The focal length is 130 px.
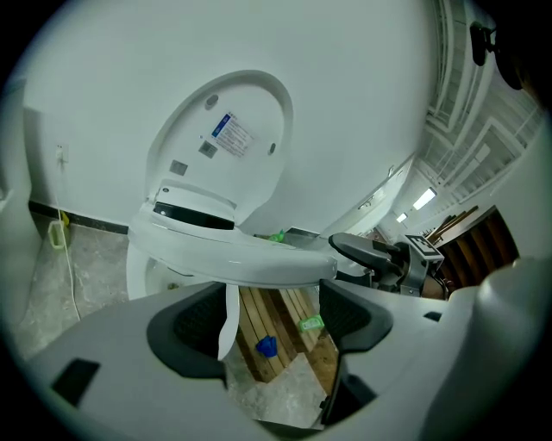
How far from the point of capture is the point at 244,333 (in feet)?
2.02

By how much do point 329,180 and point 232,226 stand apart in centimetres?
86.4

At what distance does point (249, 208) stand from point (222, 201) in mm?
122

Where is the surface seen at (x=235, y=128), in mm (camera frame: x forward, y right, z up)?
(375, -130, 300)

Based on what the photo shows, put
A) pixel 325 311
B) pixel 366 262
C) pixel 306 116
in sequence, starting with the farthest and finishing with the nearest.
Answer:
pixel 306 116 → pixel 366 262 → pixel 325 311

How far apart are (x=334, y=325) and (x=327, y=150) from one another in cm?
88.5

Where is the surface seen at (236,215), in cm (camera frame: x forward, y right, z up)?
(58.1, -17.4, 1.4)

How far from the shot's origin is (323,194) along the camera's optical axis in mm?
1136

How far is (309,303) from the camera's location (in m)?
1.02

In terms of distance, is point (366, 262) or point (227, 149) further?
point (227, 149)

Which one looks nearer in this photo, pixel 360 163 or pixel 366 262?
pixel 366 262

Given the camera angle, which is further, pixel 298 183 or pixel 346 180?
pixel 346 180

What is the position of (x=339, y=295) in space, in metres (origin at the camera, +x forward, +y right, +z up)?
(0.061, 0.035, -0.041)

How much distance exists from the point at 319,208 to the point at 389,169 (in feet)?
3.99

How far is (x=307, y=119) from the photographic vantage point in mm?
513

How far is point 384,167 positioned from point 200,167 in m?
1.87

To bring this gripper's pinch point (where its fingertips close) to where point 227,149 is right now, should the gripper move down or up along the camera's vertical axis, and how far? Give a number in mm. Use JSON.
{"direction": "up", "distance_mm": 293}

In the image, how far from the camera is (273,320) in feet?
2.62

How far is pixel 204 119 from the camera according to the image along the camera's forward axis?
306 mm

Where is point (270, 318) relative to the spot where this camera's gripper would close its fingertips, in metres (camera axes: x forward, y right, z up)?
(0.689, -0.041, -0.657)

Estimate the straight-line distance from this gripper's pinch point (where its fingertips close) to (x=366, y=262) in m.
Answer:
0.12

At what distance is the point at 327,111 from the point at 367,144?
57.5cm

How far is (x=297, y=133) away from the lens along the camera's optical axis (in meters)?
0.56

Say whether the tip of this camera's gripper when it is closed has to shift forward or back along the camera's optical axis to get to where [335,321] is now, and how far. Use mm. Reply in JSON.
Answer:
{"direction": "back", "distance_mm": 48}

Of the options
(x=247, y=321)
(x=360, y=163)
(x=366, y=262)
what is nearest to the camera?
(x=366, y=262)

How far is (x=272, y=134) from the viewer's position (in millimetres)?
450

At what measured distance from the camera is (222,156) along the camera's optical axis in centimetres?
41.1
